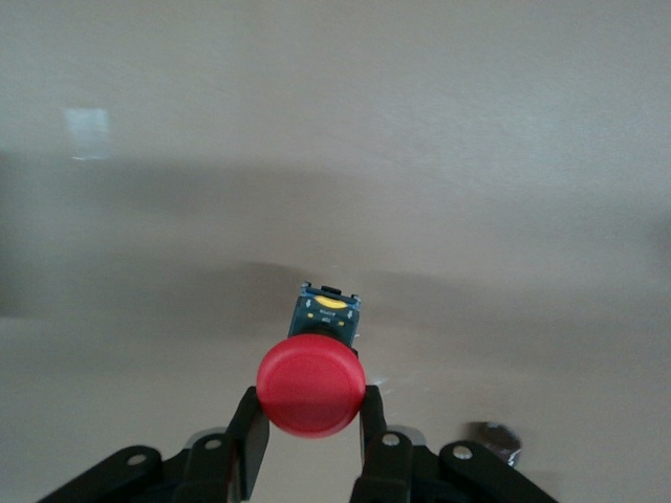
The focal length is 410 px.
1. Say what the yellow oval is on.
The dark blue object
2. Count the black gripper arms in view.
Two
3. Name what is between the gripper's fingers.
A round red object
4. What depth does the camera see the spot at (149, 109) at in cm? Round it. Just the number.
24
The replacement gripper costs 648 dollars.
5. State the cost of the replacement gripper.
The replacement gripper costs 648 dollars.
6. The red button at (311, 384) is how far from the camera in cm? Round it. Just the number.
14
